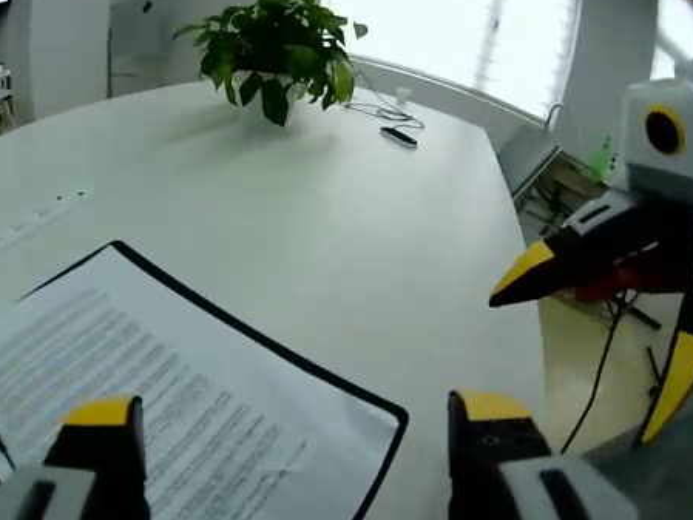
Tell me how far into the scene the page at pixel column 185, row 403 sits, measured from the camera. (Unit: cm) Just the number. 17.2
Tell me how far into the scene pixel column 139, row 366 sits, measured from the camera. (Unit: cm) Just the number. 18.0
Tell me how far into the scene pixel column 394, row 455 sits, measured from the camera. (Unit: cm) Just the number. 19.0
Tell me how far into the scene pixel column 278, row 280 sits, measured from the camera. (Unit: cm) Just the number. 29.9
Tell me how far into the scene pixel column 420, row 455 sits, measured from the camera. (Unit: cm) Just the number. 19.3
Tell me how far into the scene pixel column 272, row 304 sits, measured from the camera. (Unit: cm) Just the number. 27.3
